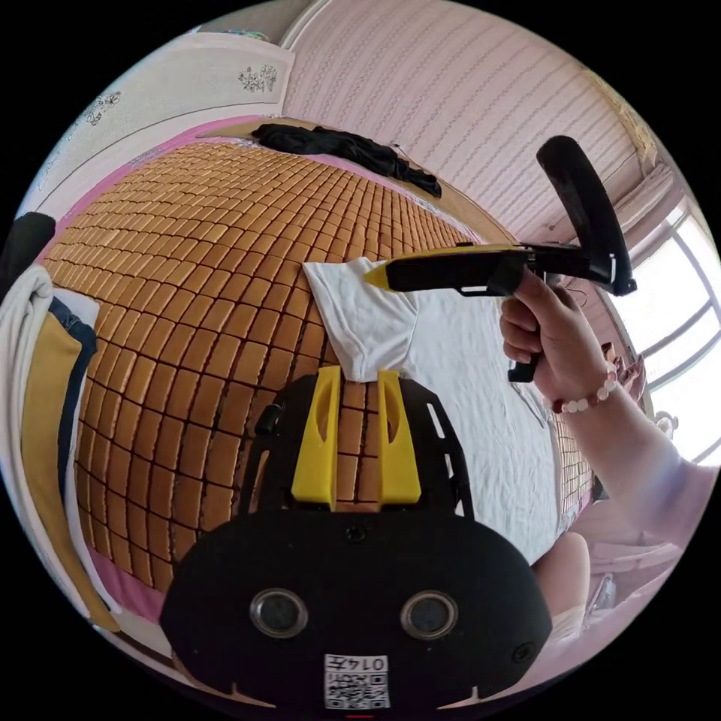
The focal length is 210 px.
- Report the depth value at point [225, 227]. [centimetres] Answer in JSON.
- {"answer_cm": 20.3}
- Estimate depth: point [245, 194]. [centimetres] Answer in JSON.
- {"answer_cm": 24.3}
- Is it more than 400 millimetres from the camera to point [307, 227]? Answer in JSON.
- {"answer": false}
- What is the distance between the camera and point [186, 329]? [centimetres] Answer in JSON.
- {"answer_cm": 14.5}
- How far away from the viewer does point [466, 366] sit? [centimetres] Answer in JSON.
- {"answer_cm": 27.8}
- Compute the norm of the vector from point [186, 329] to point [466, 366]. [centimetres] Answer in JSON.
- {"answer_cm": 33.0}
